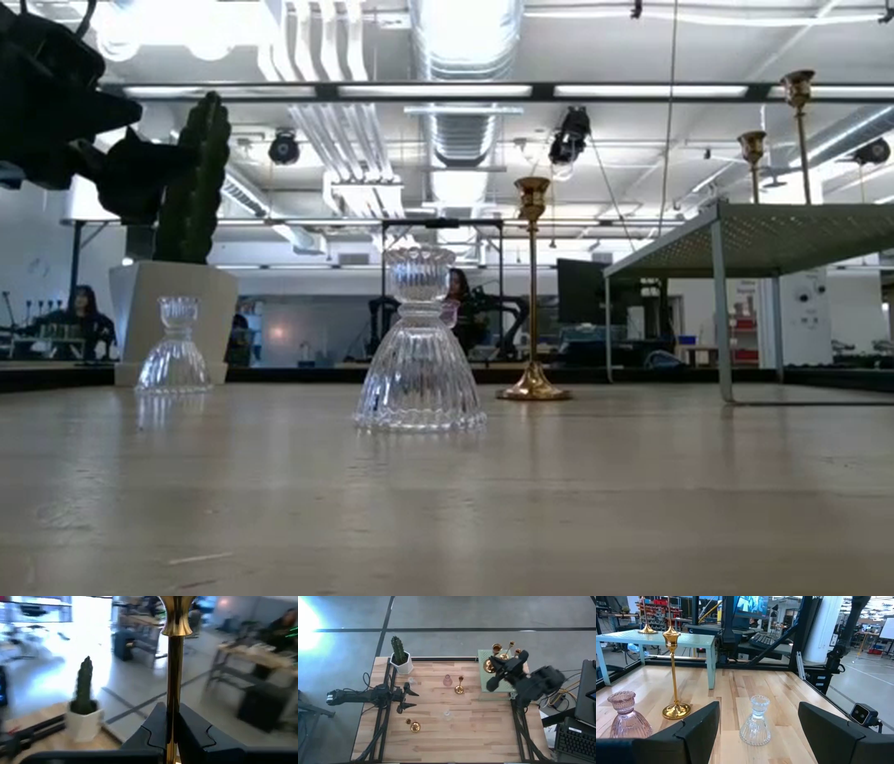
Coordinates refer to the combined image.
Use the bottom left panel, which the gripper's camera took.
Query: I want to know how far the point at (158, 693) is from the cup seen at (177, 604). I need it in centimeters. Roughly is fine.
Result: Straight line: 283cm.
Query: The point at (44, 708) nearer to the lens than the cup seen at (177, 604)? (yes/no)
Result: no
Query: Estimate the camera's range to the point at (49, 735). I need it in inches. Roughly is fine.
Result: The depth is 30in.
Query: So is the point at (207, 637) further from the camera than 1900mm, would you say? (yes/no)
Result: yes
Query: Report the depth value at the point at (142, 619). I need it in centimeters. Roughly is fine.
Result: It's roughly 378cm from the lens.
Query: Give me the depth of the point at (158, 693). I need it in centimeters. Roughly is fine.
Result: 289cm, roughly.
